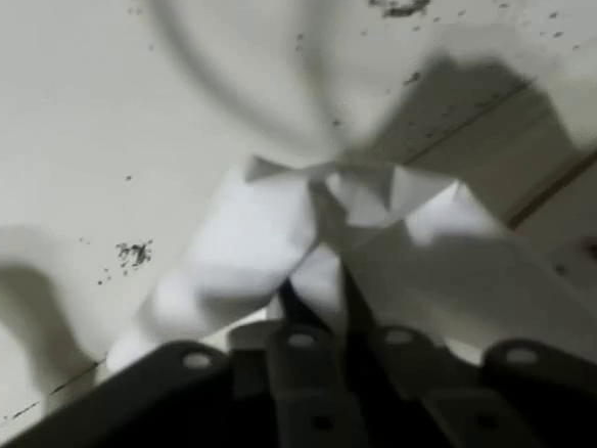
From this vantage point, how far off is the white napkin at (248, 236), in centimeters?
14.7 centimeters
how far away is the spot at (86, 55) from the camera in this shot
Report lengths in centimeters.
20.4 centimeters
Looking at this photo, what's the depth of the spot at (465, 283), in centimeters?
15.8 centimeters
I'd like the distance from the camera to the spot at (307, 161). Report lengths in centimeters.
24.4 centimeters
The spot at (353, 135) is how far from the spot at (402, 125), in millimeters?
15 millimeters
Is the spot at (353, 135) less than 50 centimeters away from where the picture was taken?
Yes
